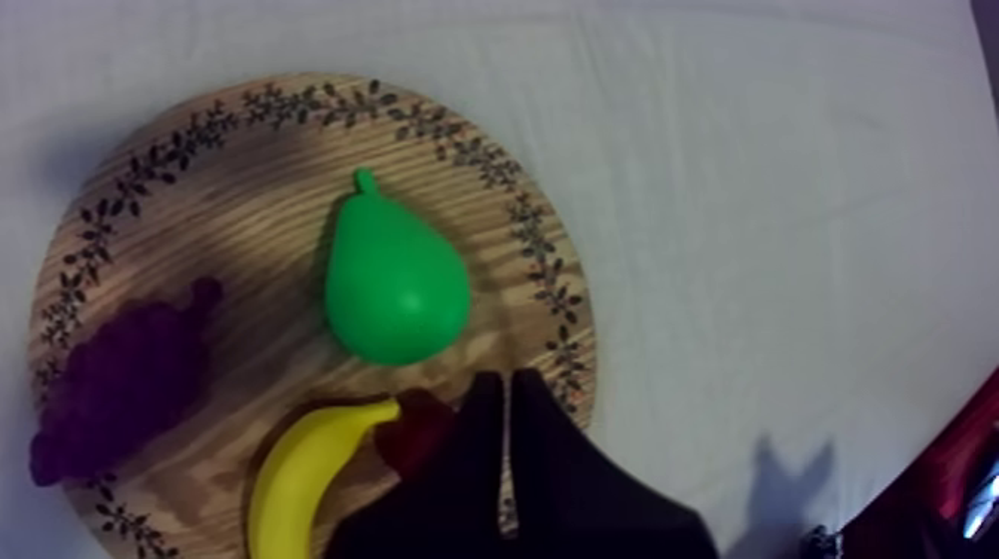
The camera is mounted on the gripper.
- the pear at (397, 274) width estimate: 7.8 cm
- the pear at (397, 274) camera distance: 25.7 cm
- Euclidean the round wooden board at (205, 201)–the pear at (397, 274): 11.3 cm
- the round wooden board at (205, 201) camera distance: 26.8 cm
